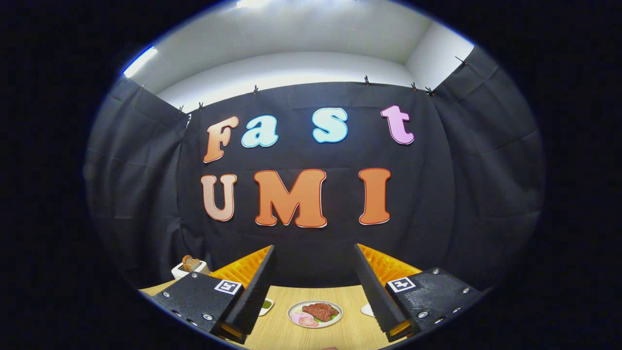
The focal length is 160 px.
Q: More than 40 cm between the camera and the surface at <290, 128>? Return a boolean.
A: true
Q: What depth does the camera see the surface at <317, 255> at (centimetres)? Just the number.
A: 71.2
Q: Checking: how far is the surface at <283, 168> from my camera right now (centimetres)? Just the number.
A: 79.0
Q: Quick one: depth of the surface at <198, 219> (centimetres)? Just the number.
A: 83.4
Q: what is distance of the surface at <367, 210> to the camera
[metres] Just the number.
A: 0.723
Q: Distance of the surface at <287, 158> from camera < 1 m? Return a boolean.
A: true
